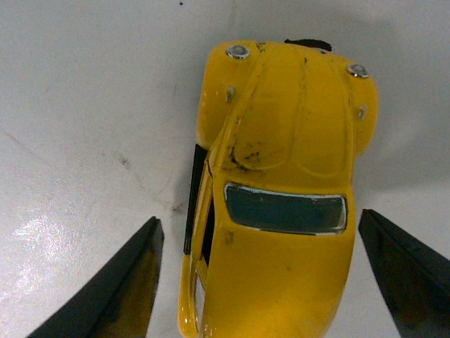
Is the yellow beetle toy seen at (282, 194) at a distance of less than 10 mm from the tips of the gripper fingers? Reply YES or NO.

NO

